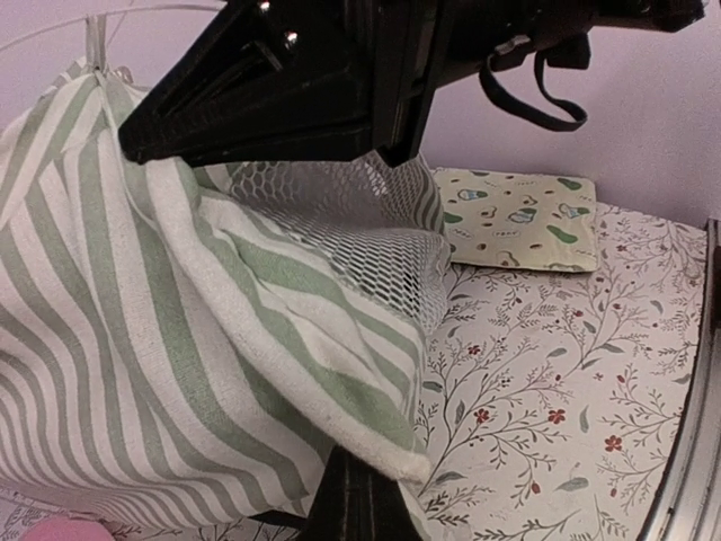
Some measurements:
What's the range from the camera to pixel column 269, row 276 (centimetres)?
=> 10 cm
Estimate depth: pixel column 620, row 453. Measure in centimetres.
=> 26 cm
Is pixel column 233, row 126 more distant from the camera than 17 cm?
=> no
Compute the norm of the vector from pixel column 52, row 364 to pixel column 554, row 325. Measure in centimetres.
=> 46 cm
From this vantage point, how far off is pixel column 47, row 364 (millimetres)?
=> 120 mm
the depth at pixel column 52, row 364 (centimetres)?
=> 12 cm
